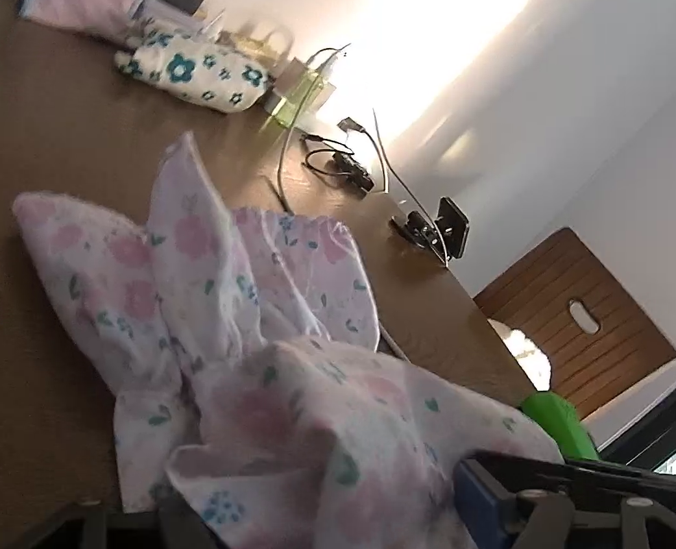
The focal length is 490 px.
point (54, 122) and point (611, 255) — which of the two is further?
point (611, 255)

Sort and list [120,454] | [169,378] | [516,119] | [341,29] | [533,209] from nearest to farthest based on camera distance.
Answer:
1. [120,454]
2. [169,378]
3. [341,29]
4. [516,119]
5. [533,209]

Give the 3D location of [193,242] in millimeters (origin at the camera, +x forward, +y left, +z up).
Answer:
(181, 55, 13)

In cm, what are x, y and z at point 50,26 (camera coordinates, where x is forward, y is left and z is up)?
(42.6, 31.8, 29.0)

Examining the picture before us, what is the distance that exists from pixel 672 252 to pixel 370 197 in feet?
2.694

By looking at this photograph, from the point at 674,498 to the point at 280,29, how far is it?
0.789 m

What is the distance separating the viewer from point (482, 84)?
3.036ft

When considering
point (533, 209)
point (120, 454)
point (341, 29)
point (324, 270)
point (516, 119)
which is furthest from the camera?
point (533, 209)

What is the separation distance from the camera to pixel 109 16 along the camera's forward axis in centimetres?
48.3

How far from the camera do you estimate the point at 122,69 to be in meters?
0.433

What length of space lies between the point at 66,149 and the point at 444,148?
33.89 inches

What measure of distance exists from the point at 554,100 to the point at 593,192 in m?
0.323

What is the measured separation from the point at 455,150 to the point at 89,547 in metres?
1.041

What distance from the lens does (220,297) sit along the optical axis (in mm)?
175

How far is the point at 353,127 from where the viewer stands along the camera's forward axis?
790 mm

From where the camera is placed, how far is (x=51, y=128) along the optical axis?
0.269 m

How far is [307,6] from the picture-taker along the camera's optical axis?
71.3 centimetres

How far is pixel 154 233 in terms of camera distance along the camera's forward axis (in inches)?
7.16

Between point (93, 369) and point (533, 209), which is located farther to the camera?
point (533, 209)

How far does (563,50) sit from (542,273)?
509 mm

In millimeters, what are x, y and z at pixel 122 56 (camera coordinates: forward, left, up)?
(434, 220, 232)

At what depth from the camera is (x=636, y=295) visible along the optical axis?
1029mm

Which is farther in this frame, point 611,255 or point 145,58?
point 611,255
